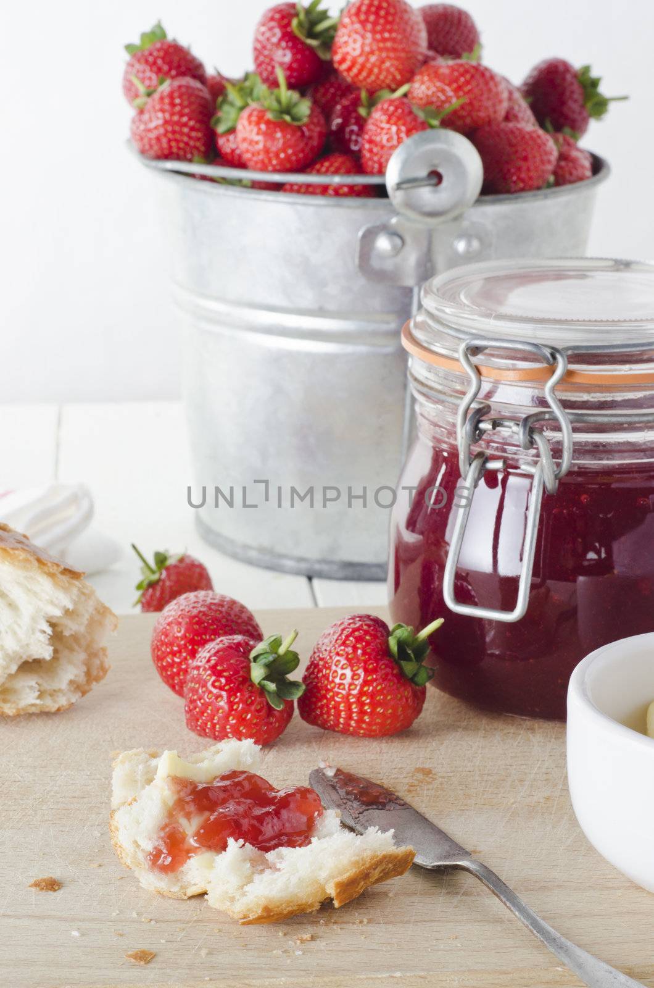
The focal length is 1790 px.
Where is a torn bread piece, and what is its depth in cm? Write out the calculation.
Position in the image: (240, 859)
Edge pixels: (113, 800), (403, 872)
Apparent size = √((403 − 113)² + (872 − 800)²) = 299 px
True size ≈ 7.4 cm
Depth = focal length × true size / apparent size = 1790 × 7.4 / 299 = 44.3 cm
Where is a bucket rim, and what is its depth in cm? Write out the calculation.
Position in the image: (358, 200)
Edge pixels: (136, 156), (595, 188)
Apparent size = √((595 − 136)² + (188 − 156)²) = 460 px
True size ≈ 15.8 cm
Depth = focal length × true size / apparent size = 1790 × 15.8 / 460 = 61.5 cm
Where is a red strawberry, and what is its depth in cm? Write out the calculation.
Position in the image: (366, 677)
Edge pixels: (300, 715), (442, 622)
Apparent size = √((442 − 300)² + (715 − 622)²) = 170 px
True size ≈ 4.8 cm
Depth = focal length × true size / apparent size = 1790 × 4.8 / 170 = 50.5 cm
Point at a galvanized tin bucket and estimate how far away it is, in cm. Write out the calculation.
Position in the image: (325, 341)
Edge pixels: (215, 543), (440, 131)
Apparent size = √((440 − 215)² + (543 − 131)²) = 469 px
True size ≈ 17.1 cm
Depth = focal length × true size / apparent size = 1790 × 17.1 / 469 = 65.3 cm
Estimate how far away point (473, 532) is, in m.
0.496
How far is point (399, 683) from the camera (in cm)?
50.1
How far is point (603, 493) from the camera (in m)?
0.484
